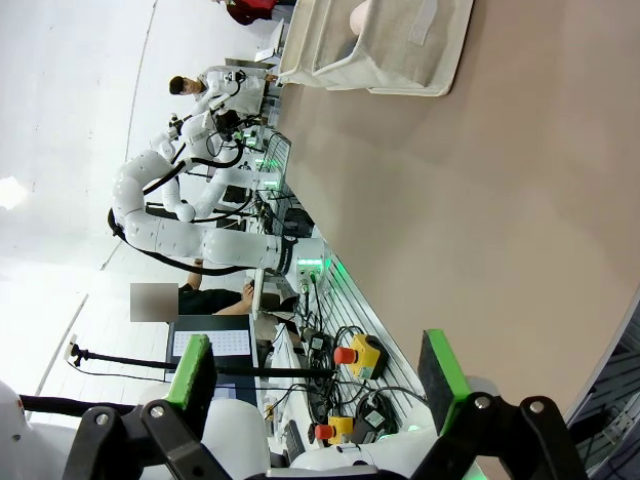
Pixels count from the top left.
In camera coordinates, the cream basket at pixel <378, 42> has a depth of 37.5 centimetres.
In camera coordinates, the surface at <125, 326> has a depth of 350.0 centimetres.
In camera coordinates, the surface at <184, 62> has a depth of 404.5 centimetres.
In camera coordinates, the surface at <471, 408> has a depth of 9.0 centimetres.
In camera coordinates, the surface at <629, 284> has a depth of 18.9 centimetres.
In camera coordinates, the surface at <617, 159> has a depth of 20.4 centimetres.
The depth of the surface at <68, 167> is 383.3 centimetres.
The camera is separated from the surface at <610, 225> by 20.9 centimetres.
